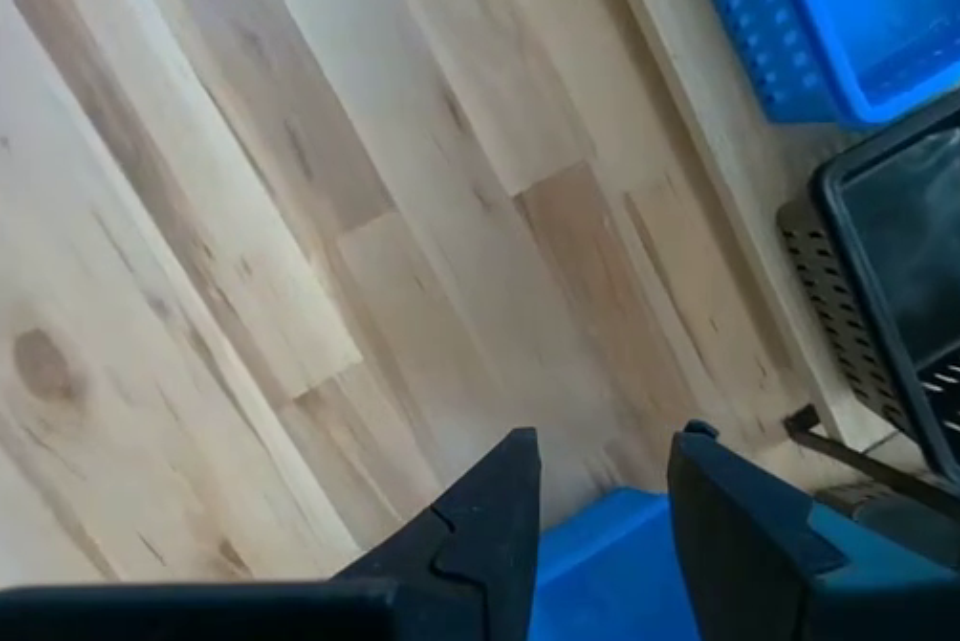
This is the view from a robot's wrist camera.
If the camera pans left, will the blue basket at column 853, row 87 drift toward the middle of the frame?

no

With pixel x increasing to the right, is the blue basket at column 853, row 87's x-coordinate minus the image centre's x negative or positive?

positive

